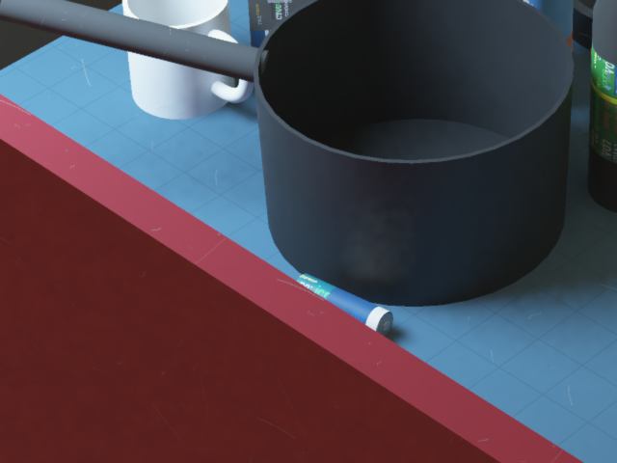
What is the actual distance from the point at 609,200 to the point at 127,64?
0.371 meters

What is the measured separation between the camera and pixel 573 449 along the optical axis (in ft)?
5.004

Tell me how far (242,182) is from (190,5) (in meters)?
0.153

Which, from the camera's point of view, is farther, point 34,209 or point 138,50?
point 138,50

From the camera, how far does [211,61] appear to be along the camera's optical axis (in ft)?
5.417

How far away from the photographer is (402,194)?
1.572m

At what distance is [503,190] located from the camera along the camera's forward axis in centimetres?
158.8

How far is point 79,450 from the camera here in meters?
1.168

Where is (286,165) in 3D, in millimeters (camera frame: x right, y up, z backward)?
(-13, 41, -1608)

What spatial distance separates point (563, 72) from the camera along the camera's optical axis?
165.4cm

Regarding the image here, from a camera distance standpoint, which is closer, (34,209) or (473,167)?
(34,209)

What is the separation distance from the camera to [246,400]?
103.5 cm

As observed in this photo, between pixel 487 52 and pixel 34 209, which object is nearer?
pixel 34 209

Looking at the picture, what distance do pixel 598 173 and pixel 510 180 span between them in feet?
0.391

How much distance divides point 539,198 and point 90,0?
0.737m

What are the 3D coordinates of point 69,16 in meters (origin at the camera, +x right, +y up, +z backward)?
(-0.151, 0.136, -1.657)

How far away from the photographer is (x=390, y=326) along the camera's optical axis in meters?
1.610

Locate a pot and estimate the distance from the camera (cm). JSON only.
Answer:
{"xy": [389, 110], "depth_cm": 177.0}
